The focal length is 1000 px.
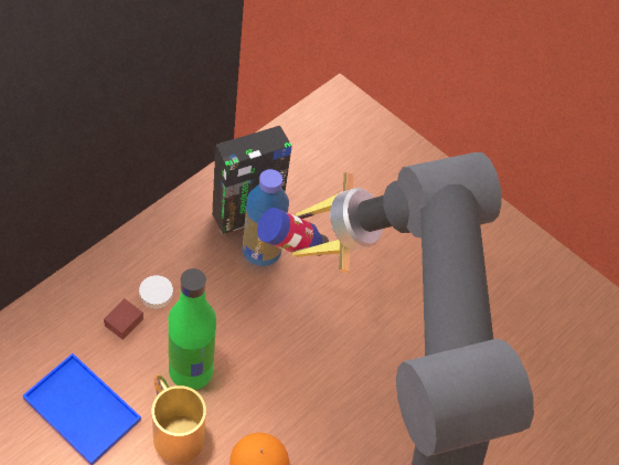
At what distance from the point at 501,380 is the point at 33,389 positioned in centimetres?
67.6

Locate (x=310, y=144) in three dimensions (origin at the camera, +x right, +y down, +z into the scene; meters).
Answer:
(0.002, -0.140, 1.582)

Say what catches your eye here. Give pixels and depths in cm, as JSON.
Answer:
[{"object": "cap", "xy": [156, 292], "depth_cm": 138.3}, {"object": "bottle", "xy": [288, 231], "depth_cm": 129.6}, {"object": "block", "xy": [124, 318], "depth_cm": 134.6}]

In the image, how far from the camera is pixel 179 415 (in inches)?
50.82

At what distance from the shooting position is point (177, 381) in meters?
1.310

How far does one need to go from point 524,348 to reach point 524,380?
1.829ft

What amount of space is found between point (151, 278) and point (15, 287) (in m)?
0.538

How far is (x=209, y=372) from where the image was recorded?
130.5 centimetres

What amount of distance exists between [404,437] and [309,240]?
0.287 meters

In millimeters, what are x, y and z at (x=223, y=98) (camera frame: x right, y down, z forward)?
(-169, -262, 1950)

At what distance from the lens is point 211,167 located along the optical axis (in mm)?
1535

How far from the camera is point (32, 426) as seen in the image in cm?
126.4

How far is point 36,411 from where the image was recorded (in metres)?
1.273

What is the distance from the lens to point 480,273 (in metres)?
1.009

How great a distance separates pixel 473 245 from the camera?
3.425 ft
